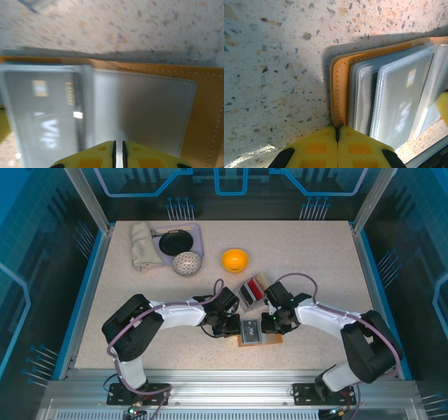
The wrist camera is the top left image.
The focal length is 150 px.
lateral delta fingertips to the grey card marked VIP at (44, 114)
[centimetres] 5.2 centimetres left
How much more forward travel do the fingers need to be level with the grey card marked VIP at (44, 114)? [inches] 0.7 inches
